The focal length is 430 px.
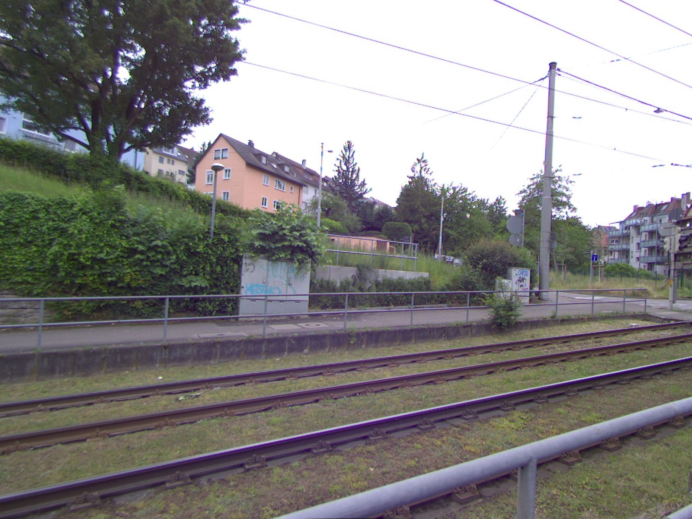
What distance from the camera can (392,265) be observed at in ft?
51.0

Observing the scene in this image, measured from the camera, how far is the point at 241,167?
52317mm

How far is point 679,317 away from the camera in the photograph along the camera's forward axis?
49.1 feet

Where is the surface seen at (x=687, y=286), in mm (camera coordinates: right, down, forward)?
(21488, 1615, 26193)

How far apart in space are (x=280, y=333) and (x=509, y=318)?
706cm

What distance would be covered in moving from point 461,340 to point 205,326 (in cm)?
655

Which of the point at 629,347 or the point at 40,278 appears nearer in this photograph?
the point at 40,278

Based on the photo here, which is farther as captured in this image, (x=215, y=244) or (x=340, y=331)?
(x=215, y=244)

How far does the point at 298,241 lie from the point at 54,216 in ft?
19.0

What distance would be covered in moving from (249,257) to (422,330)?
5052 millimetres

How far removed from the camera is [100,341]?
8.22 m

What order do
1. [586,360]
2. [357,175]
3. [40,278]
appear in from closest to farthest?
[586,360] < [40,278] < [357,175]

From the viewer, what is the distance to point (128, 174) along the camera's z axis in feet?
88.6

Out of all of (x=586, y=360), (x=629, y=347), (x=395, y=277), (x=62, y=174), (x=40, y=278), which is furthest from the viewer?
(x=62, y=174)

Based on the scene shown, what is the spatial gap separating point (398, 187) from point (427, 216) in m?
10.6

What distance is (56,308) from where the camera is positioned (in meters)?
9.96

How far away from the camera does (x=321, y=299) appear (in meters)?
13.5

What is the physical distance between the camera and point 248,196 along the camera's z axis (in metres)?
53.2

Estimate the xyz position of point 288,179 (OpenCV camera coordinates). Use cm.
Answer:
(-807, -1080, 6021)

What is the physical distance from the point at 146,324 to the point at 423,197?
167ft

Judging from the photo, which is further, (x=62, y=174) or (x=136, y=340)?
(x=62, y=174)

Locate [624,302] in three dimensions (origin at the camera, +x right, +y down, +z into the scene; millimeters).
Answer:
(12424, 1840, 18596)

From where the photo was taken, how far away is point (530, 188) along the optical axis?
193ft
